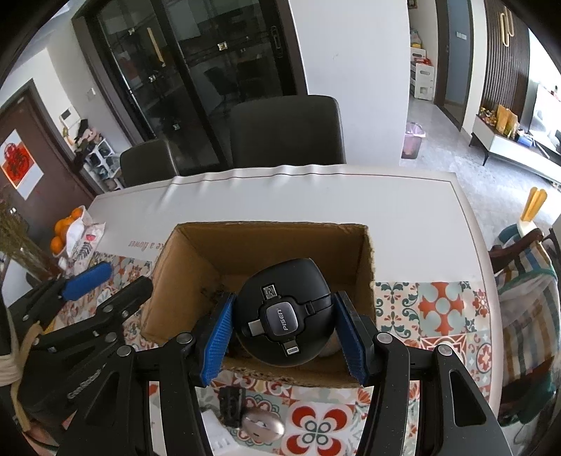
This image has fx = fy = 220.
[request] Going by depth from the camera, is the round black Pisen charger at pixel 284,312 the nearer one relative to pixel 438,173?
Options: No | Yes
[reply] Yes
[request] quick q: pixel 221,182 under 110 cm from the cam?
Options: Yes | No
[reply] Yes
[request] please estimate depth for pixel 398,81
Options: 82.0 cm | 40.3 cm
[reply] 82.0 cm
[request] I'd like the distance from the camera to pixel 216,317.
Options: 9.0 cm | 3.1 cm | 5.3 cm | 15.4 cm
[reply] 9.0 cm
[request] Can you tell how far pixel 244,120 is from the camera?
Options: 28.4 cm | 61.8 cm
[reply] 61.8 cm
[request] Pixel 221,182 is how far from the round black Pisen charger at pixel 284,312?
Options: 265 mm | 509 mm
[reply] 509 mm
